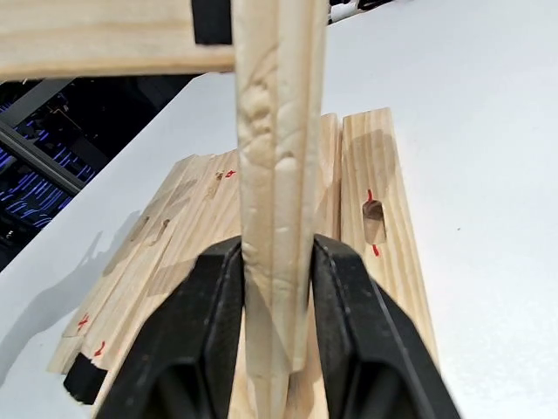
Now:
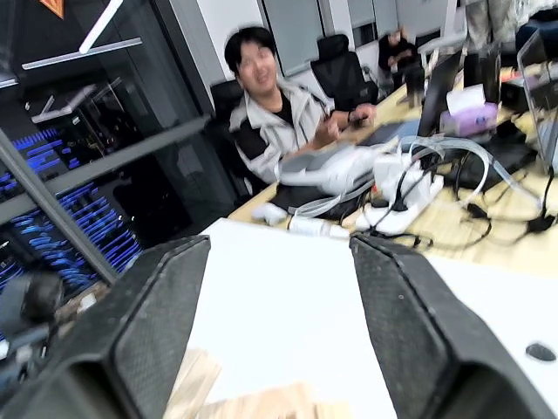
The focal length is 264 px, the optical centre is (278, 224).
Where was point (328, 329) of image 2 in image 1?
[349, 81]
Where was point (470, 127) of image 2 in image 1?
out of view
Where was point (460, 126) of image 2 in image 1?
out of view
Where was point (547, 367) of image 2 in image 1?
out of view
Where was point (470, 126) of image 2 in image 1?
out of view
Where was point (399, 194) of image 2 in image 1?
out of view
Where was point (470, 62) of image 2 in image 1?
out of view
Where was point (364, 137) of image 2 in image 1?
out of view
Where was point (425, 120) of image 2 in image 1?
out of view
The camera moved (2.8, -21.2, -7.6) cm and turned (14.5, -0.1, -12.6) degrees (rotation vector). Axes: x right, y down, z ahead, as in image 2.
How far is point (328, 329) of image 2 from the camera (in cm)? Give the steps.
In image 1: (349, 81)
Lens distortion: small
Without the rotation = (349, 81) rotated by (-14.5, 0.1, 12.6) degrees = (363, 175)
Shift in y = 175 - 329 = -154 px
Pixels from centre = 175 - 224 = -49 px
Depth = (focal length * move down - pixels from centre * move ahead) / shift = (264 * (-21.2) - (-49) * (-7.6)) / (-154) = (-5596.8 - 372.4) / (-154) = -5969.2 / (-154) = 38.8 cm
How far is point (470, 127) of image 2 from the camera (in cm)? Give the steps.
In image 1: out of view, so can't triangulate
Estimated depth: about 78.9 cm
